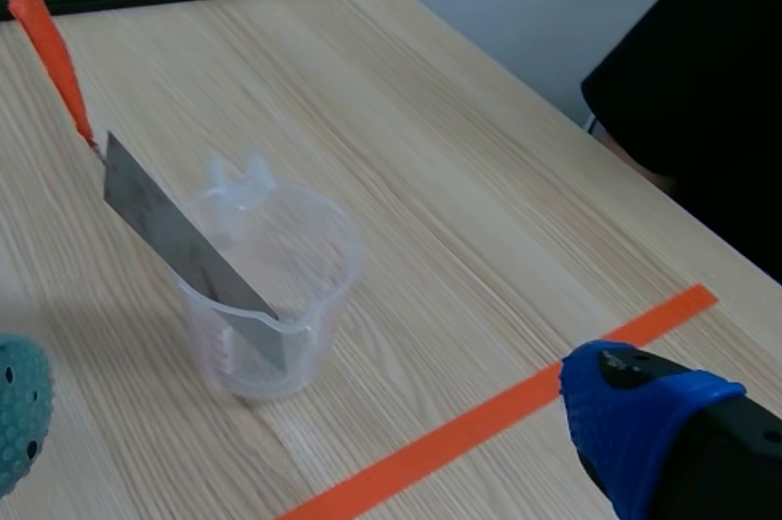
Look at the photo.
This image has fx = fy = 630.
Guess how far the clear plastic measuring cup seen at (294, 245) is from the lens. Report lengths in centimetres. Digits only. 35.2
